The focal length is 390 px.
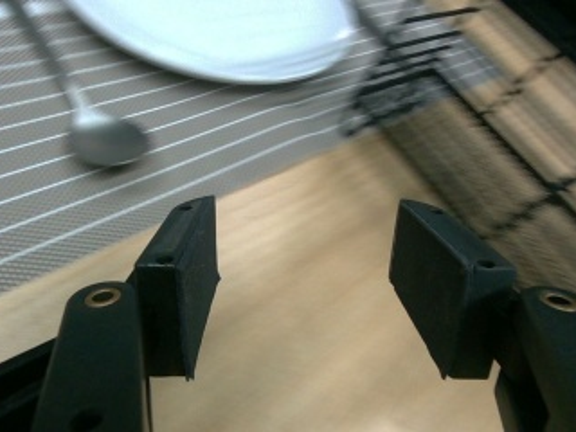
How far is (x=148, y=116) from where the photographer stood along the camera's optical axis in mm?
205

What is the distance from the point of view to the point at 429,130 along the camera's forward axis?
0.929 feet

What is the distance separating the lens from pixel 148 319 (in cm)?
7.4

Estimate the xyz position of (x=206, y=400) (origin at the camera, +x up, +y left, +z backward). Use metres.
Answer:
(-0.070, 0.031, -0.146)

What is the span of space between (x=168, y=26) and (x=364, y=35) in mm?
161

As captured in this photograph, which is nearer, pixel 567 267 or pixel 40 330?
pixel 40 330

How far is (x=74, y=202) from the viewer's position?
0.549 ft

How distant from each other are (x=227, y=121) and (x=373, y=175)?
93mm

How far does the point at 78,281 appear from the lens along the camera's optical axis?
15.2 centimetres

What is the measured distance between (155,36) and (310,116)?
0.105 metres

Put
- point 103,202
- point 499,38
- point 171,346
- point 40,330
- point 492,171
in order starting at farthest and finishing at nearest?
1. point 499,38
2. point 492,171
3. point 103,202
4. point 40,330
5. point 171,346

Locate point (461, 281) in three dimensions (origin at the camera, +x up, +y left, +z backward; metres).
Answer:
(-0.013, -0.033, -0.076)

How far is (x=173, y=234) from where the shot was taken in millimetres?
83

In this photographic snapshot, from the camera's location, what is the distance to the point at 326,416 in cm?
15.8

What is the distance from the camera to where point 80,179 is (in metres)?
0.174

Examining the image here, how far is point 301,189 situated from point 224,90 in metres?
0.078

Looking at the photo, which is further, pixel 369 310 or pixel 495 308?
pixel 369 310

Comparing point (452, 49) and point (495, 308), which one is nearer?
point (495, 308)

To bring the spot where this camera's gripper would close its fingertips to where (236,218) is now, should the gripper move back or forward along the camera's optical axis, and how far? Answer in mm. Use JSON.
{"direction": "forward", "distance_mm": 78}

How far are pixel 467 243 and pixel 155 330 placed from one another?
65 millimetres

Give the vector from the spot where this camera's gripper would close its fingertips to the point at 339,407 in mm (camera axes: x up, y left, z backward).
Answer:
(-71, -17, -47)

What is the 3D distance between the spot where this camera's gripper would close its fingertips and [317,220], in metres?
0.095

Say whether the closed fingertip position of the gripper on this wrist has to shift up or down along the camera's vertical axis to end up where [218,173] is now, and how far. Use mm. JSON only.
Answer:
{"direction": "up", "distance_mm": 29}

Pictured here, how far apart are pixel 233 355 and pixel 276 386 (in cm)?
2.1

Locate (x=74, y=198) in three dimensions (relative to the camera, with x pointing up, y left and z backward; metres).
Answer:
(0.008, 0.094, -0.168)

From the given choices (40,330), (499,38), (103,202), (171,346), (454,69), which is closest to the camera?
(171,346)

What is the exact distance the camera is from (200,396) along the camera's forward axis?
146 millimetres
